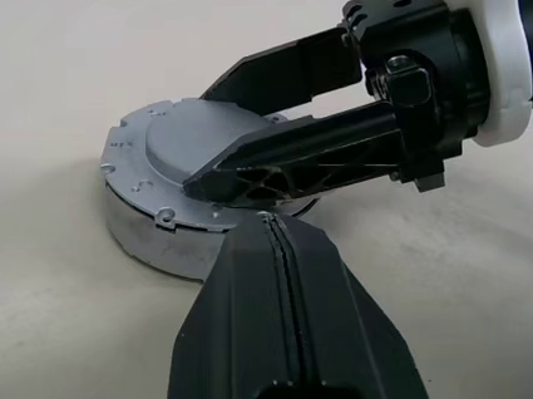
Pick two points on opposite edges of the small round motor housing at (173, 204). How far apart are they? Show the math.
Physical size: about 7.6 cm
Opposite edges: (156, 268), (201, 101)
Size in the image = sqrt((201 - 156)^2 + (268 - 101)^2) = 173 px
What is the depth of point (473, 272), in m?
0.231
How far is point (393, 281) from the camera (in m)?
0.217
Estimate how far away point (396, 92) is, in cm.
14.9
